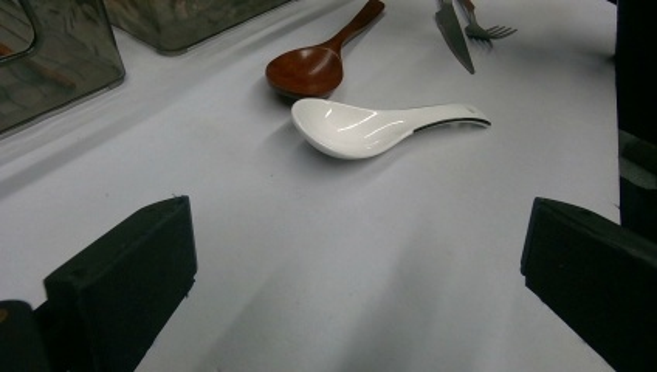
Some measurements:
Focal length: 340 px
Along the camera's viewing axis, the fork at [481, 31] is 0.306 metres out.
The z-distance from the camera to the brown wooden spoon at [313, 65] is 0.201 metres.
The camera is separated from pixel [366, 237] by 0.151 metres.
The camera depth at the white ceramic spoon at [372, 129] is 0.178 metres.
